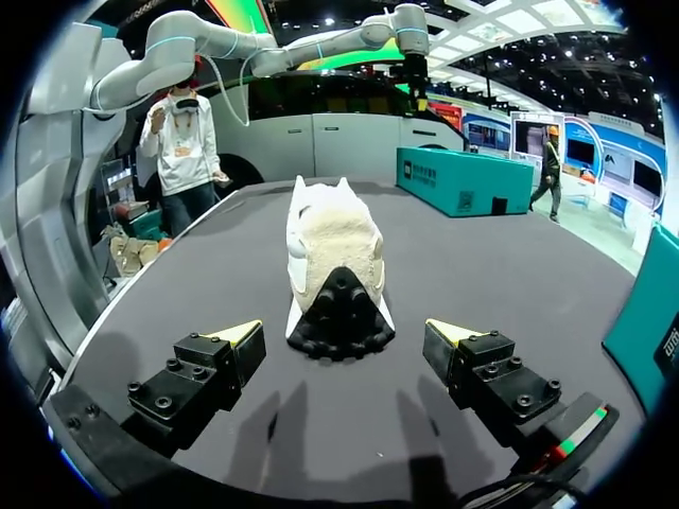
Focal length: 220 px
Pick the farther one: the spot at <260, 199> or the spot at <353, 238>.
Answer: The spot at <260, 199> is the farther one.
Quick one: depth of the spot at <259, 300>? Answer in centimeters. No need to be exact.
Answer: 23 cm, roughly.
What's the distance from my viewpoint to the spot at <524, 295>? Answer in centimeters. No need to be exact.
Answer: 20 cm, roughly.
